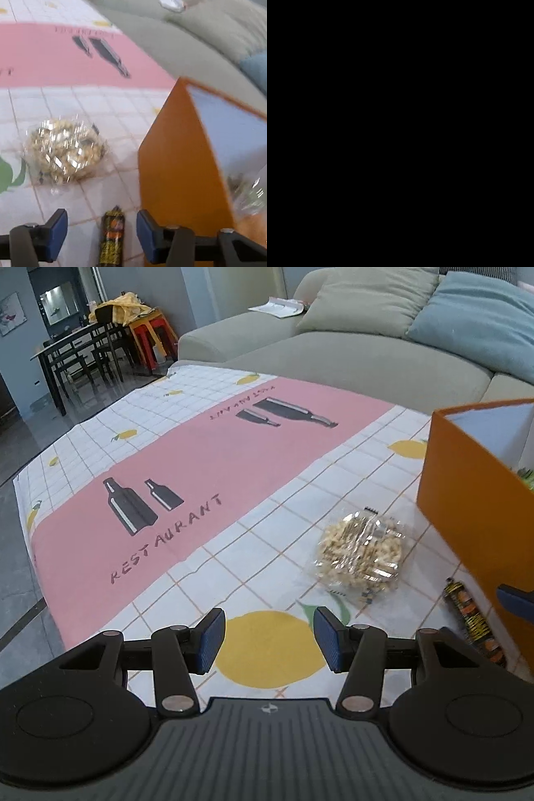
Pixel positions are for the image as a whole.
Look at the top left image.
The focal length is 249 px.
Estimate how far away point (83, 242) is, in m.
0.21
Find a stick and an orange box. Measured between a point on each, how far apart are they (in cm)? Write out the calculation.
Stick: at (111, 244), depth ≈ 19.9 cm
Orange box: at (177, 164), depth ≈ 20.9 cm
Offset across the image ≈ 8.7 cm
Depth offset = 20.9 − 19.9 = 1.0 cm
Straight-line distance = √(offset across the image² + depth offset²) = √(8.7² + 1.0²) = 8.8 cm
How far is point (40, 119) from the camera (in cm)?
30.4
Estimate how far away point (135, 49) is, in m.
0.59
